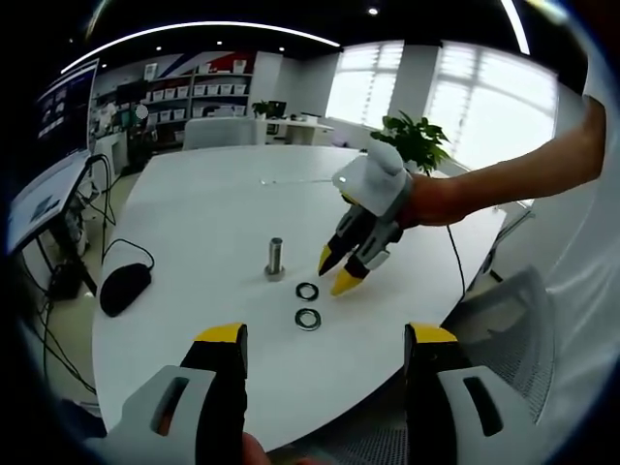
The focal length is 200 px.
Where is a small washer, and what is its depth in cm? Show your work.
Pixel: (302, 312)
Endpoints: (295, 319), (321, 319)
Span in pixels = 321 - 295 = 26 px
Physical span ≈ 3.5 cm
Depth = focal length · physical span / span in pixels = 200 · 3.5 / 26 = 26.9 cm
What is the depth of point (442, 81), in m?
1.970
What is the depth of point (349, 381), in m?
0.199
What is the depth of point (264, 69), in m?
3.803
